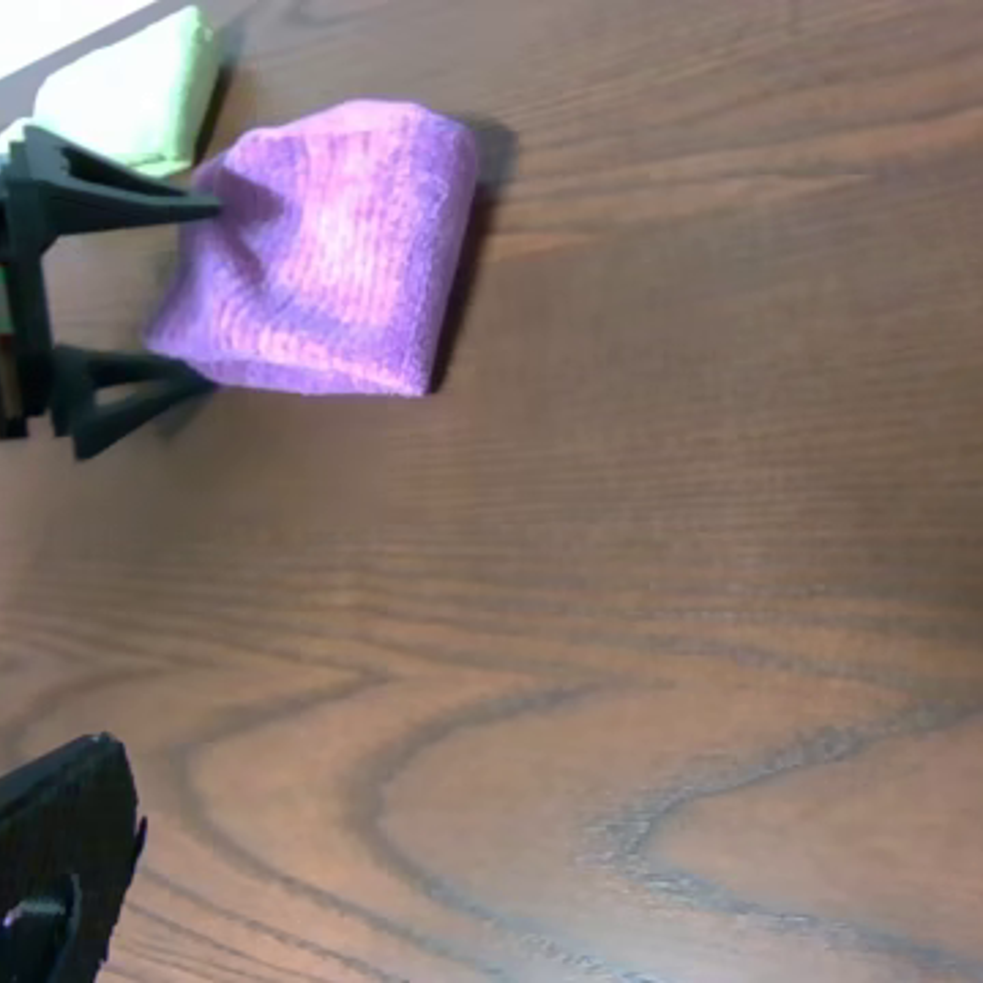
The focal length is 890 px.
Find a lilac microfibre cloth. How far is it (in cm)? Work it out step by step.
Pixel: (304, 304)
Endpoints: (280, 388), (346, 106)
Size in pixels = √((346 - 280)² + (388 - 106)²) = 290 px
Actual size ≈ 12.8 cm
Depth = focal length × actual size / size in pixels = 890 × 12.8 / 290 = 39.3 cm
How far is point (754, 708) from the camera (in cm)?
24.9
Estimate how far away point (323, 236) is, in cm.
37.8
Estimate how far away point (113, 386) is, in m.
0.422
